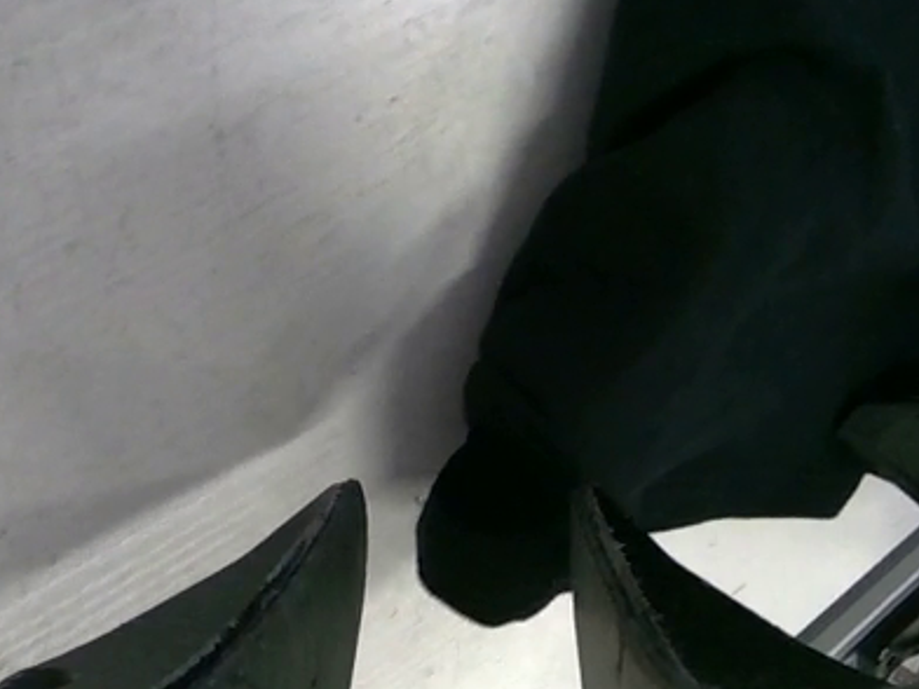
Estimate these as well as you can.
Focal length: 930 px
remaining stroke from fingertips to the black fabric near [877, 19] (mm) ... 100
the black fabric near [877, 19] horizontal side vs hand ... right
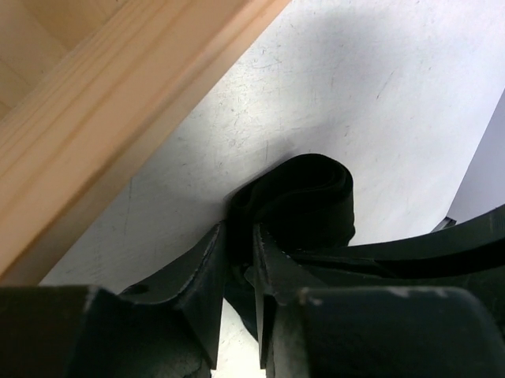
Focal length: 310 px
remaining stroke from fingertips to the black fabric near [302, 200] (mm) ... 15
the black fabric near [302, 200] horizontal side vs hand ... right
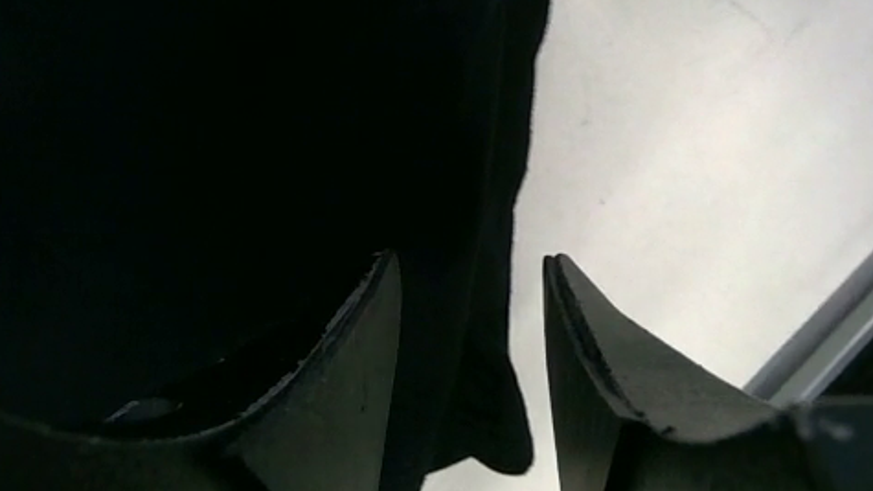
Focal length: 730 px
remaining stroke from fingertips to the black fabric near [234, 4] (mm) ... 32
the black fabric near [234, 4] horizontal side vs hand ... left
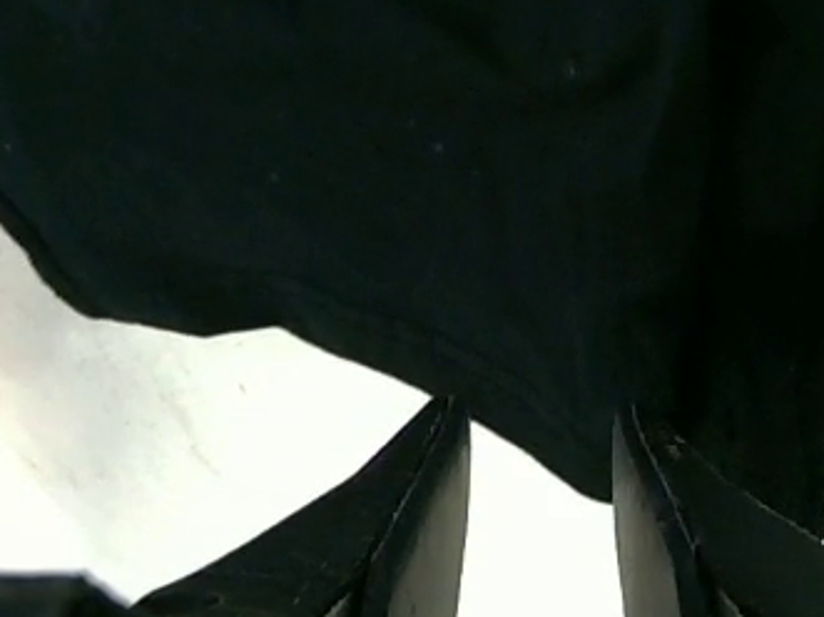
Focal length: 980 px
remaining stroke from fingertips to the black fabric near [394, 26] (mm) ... 51
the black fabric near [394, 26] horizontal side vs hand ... left
